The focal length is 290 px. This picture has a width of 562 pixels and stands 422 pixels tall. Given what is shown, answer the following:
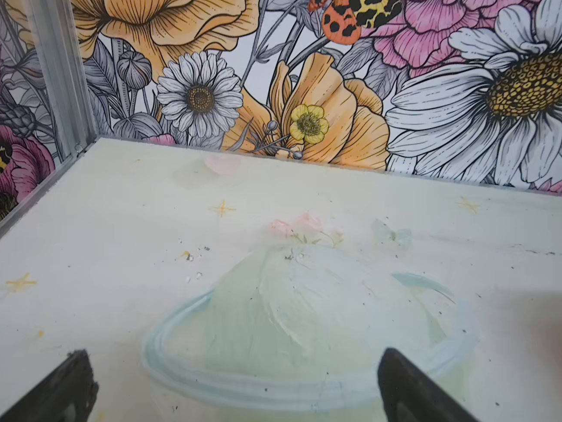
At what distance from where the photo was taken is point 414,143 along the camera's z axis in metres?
0.477

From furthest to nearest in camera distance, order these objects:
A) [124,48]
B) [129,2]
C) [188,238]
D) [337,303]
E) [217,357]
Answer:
[124,48]
[129,2]
[188,238]
[337,303]
[217,357]

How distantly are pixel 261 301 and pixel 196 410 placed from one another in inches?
3.55

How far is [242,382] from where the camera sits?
198 millimetres

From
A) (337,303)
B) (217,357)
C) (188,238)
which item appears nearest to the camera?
(217,357)

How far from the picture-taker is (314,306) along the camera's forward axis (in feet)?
0.846

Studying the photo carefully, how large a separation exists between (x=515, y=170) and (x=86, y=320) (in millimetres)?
608

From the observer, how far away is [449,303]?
0.953 ft

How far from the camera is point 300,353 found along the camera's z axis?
223 mm

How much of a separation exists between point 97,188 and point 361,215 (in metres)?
0.316

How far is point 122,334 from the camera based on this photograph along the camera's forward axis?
202 mm

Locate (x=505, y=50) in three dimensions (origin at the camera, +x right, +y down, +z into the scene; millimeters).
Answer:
(277, -190, 410)

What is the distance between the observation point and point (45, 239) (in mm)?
246

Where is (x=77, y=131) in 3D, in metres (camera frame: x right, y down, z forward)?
(-0.314, -0.114, 0.404)

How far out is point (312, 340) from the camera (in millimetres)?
234

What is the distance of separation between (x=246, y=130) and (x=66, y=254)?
29.8cm

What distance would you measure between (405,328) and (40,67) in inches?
19.73

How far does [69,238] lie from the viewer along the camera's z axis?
254mm

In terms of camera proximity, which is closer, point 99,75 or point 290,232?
point 290,232

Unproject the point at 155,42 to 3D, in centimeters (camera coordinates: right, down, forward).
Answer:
(-17.3, -21.7, 37.3)

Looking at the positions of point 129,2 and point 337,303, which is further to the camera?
point 129,2

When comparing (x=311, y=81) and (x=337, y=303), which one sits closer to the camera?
(x=337, y=303)

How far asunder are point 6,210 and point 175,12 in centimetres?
31.5
